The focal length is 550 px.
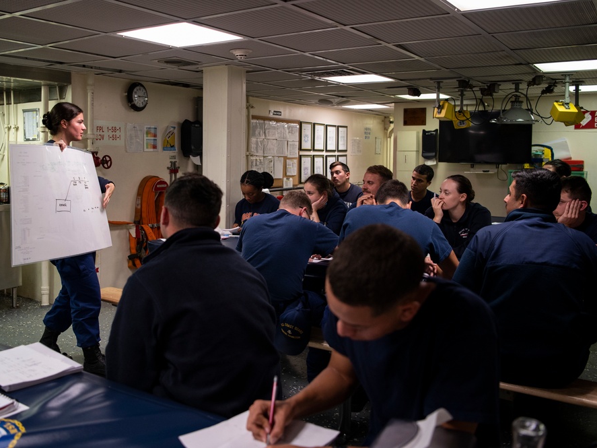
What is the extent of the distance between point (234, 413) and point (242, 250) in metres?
1.72

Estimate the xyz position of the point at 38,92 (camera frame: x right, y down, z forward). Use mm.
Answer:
(-2667, -1347, 5582)

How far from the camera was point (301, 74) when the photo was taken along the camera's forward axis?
564 cm

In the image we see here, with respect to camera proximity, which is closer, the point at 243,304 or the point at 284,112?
the point at 243,304

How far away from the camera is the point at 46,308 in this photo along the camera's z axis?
209 inches

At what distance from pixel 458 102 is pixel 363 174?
2906 millimetres

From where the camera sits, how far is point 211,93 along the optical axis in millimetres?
5297

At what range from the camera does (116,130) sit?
5.85m

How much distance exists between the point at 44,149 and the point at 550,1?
10.4 ft

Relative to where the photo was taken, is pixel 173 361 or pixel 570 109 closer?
pixel 173 361

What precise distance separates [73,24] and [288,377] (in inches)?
108

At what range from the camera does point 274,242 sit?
10.2 feet

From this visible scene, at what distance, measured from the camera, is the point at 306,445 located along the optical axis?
1.29m

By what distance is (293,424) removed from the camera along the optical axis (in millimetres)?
1391

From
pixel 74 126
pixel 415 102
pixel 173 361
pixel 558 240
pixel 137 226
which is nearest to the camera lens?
pixel 173 361

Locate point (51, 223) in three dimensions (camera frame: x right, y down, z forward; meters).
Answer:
(-1.64, 0.00, 3.60)

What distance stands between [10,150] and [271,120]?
193 inches

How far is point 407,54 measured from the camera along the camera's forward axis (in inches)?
181

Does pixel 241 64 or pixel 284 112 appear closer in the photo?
pixel 241 64

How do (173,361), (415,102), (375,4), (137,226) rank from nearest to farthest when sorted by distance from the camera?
1. (173,361)
2. (375,4)
3. (137,226)
4. (415,102)

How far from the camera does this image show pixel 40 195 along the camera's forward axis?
11.7 feet

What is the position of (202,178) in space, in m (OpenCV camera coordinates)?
(-0.33, -0.16, 1.87)

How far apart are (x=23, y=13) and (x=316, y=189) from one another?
250cm
